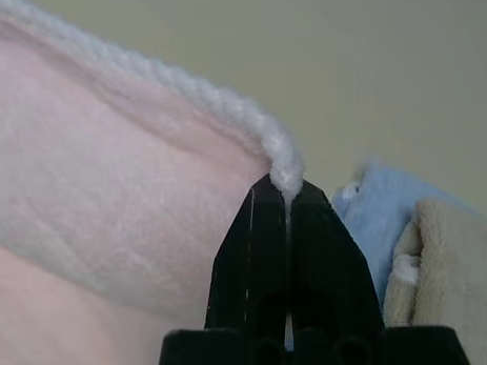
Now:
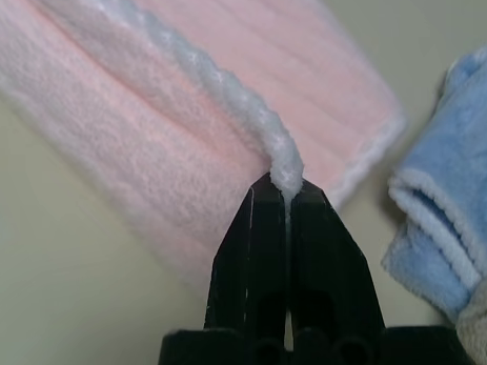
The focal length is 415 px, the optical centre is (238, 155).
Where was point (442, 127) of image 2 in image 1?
hidden
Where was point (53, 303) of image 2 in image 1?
out of view
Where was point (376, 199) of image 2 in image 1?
hidden
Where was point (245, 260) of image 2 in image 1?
on the gripper
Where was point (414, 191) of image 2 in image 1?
out of view
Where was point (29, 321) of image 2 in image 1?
out of view
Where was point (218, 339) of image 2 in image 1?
on the gripper
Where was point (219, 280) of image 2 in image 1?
on the gripper
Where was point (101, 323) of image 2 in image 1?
out of view
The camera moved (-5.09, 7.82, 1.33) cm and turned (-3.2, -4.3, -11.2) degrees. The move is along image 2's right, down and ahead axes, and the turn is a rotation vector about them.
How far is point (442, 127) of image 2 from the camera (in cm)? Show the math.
Match in image 1: hidden, so can't triangulate
Depth by eye ~ 18.7 cm
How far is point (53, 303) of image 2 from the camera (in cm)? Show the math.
Match in image 1: out of view, so can't triangulate
Depth by eye ~ 14.1 cm
